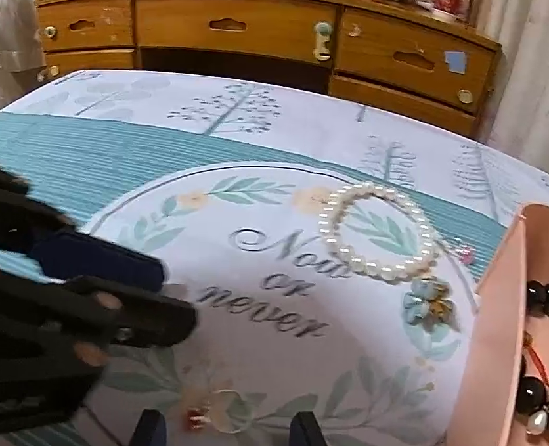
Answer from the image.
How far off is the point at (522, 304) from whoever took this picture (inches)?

4.5 in

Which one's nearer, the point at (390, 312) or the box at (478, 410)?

The box at (478, 410)

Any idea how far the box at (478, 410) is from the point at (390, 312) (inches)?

2.7 in

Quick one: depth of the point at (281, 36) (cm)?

86.1 cm

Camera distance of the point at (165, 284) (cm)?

16.9 cm

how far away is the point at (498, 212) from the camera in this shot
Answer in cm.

25.7 cm

